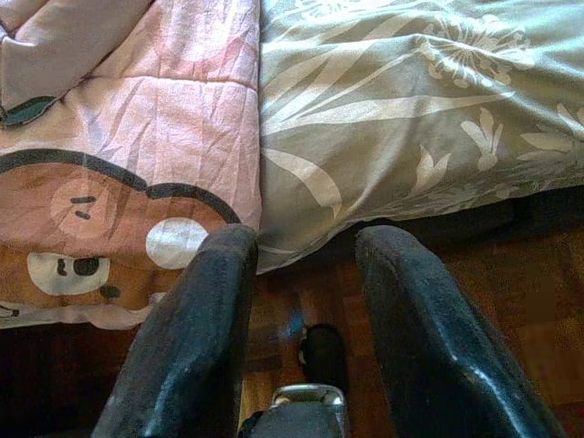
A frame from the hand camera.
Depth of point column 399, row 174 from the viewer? 11.5 in
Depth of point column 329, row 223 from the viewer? 12.5 in
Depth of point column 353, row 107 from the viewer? 10.8 in
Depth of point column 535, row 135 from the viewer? 11.1 in
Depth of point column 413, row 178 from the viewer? 11.6 in
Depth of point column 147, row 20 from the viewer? 10.4 in
